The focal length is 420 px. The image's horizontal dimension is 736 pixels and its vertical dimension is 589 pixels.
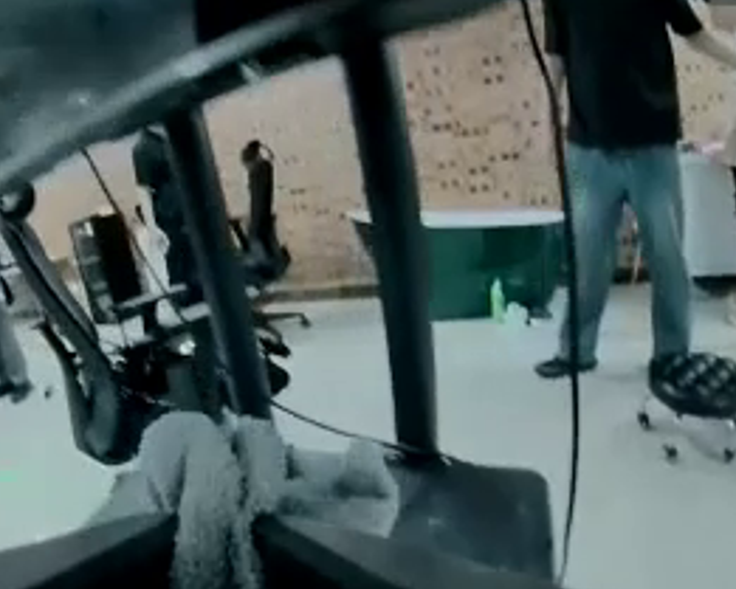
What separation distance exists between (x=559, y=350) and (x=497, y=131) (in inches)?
58.65

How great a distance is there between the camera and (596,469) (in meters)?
1.306

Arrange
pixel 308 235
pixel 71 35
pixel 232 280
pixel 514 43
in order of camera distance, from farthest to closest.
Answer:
pixel 308 235
pixel 514 43
pixel 232 280
pixel 71 35

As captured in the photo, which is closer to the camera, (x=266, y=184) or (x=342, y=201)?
(x=266, y=184)

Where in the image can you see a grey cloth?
(221, 525)

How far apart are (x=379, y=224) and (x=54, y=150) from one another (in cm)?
30.6

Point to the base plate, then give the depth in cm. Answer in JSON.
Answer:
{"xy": [480, 508], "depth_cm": 37.3}

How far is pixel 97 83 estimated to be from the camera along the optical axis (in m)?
0.252

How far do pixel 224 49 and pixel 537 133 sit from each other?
288.9cm

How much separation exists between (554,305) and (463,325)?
57.4 cm

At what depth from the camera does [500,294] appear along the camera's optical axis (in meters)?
2.468

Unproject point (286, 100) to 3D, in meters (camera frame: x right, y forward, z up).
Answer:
(-0.538, 2.942, 1.433)

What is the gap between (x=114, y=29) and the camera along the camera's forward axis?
0.770ft

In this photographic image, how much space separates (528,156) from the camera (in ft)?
9.081

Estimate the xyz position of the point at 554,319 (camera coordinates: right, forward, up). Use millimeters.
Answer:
(1038, 2424, -135)

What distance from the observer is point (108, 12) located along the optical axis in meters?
0.231

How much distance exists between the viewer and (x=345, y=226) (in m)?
3.146

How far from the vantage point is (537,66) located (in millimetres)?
2584

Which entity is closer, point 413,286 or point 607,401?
point 413,286
